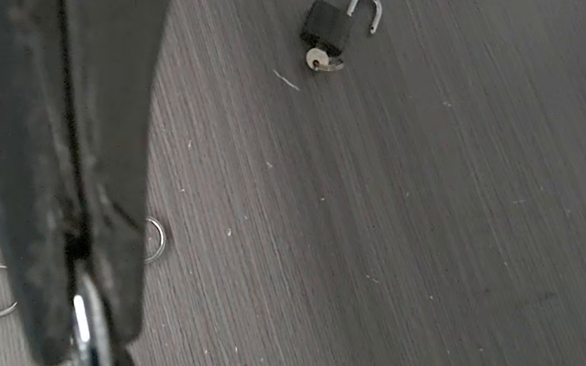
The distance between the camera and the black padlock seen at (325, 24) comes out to 37.1 cm.
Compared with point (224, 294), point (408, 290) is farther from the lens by 5.3 cm.
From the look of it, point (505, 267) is 40.1 cm from the camera.
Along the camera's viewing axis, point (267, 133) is 34.8 cm out.
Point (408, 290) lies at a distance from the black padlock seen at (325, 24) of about 18.4 cm.
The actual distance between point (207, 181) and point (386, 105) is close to 15.0 cm.
